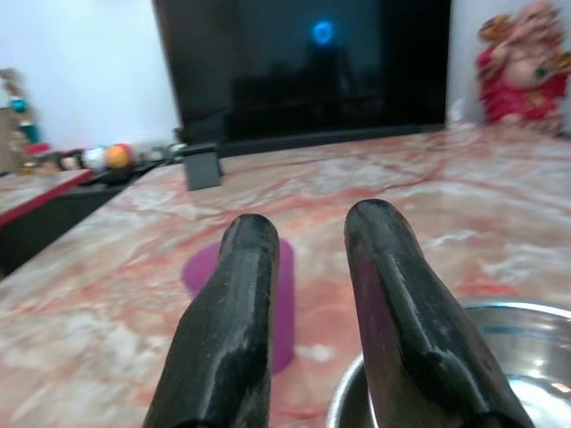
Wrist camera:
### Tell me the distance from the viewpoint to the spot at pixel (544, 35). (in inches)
45 inches.

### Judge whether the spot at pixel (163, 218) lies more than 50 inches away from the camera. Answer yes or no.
no

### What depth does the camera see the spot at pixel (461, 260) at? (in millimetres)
I'd say 331 millimetres.

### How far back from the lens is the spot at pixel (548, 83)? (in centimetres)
Close to 118 centimetres.

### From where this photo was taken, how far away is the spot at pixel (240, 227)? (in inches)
Close to 4 inches.

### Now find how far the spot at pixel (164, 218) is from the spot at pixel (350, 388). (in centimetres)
roughly 42 centimetres

